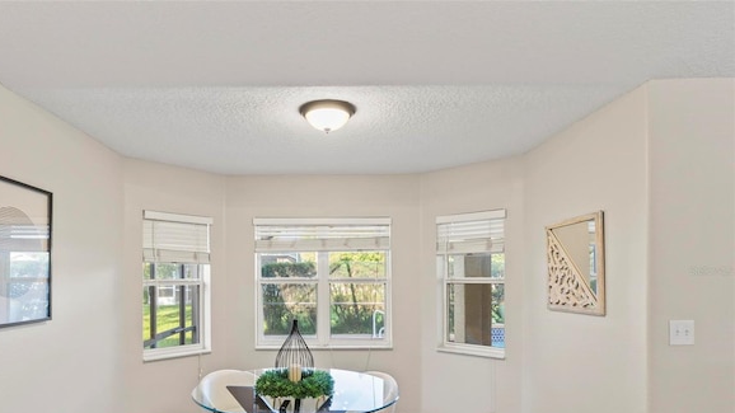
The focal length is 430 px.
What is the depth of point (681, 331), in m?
2.234
